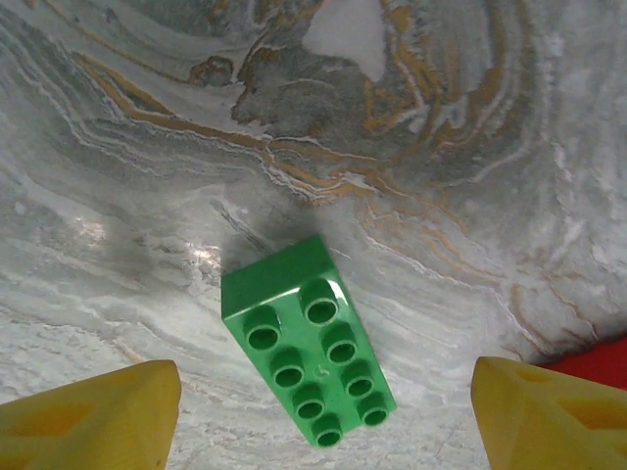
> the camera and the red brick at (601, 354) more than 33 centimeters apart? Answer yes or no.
no
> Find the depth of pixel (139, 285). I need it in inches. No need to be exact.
In camera coordinates, pixel (139, 285) has a depth of 4 inches.
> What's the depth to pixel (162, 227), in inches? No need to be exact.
The z-distance from the camera to pixel (162, 227) is 4 inches.
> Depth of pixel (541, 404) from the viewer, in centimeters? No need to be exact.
The estimated depth of pixel (541, 404) from the camera is 7 centimeters.
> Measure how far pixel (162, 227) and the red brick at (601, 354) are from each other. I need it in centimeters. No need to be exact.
The actual distance between pixel (162, 227) and the red brick at (601, 354) is close to 18 centimeters.
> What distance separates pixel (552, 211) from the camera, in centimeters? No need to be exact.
Measured from the camera, pixel (552, 211) is 13 centimeters away.
